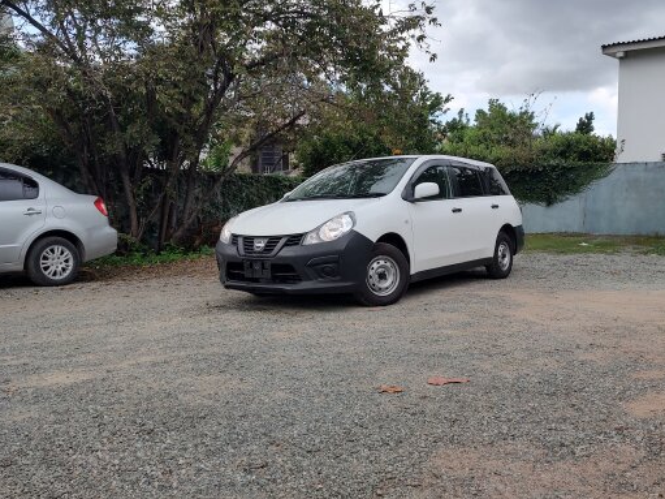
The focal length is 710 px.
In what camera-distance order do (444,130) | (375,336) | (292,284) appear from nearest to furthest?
(375,336) → (292,284) → (444,130)

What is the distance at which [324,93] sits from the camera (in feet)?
41.8

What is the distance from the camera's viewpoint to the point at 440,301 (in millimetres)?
7723

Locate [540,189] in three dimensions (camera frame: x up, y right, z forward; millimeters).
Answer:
(1634, 5679, 19277)

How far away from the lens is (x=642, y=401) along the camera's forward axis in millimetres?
4072

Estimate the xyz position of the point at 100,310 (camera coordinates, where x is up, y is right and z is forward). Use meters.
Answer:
(-0.65, -2.47, 7.61)

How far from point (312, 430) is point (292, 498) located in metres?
0.75

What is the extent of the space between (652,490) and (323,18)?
969cm

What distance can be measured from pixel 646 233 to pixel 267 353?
48.6ft

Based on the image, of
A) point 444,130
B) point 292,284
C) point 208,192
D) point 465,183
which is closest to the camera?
point 292,284

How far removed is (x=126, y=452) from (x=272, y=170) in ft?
70.5

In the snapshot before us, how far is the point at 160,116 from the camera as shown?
39.2 feet

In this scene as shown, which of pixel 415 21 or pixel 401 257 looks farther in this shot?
pixel 415 21

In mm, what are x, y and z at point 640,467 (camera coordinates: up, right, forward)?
(-979, 1390, 3178)

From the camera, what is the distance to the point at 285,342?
5.76m

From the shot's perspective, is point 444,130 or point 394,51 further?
point 444,130

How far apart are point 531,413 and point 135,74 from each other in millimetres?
8507

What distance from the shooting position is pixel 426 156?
857cm

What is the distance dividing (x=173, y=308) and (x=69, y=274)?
275cm

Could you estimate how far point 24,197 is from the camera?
30.6ft

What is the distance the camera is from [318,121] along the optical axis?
13.5 metres

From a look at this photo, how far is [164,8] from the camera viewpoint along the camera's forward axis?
11334 mm

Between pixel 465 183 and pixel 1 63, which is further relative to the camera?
pixel 1 63
